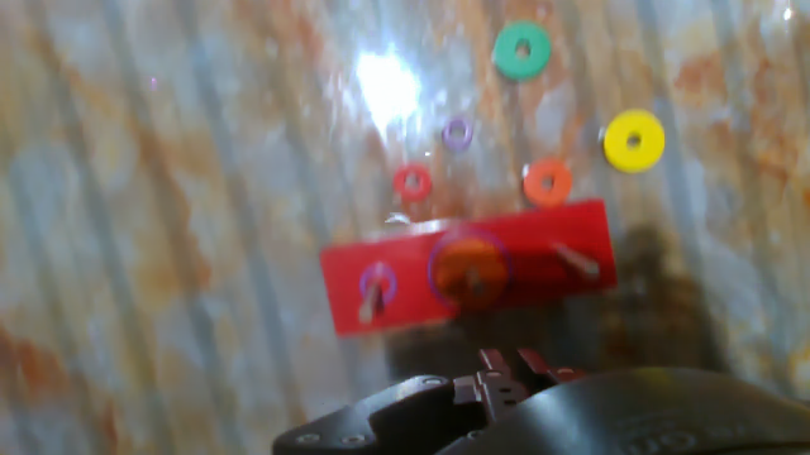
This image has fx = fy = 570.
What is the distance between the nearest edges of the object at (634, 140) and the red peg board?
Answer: 2.3 cm
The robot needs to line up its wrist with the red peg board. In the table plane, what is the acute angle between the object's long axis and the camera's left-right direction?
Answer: 11 deg
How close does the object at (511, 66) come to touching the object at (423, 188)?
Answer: 7.4 cm
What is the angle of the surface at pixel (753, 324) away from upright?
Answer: 90 deg
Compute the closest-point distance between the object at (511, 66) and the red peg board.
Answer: 7.9 cm
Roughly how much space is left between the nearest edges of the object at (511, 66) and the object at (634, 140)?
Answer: 5.4 cm
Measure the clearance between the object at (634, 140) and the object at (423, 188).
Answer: 10.8 cm
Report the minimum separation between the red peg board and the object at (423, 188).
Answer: 1.5 cm
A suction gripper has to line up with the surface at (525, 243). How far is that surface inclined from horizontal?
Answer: 3 deg
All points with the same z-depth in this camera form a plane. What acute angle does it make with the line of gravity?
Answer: 83 deg
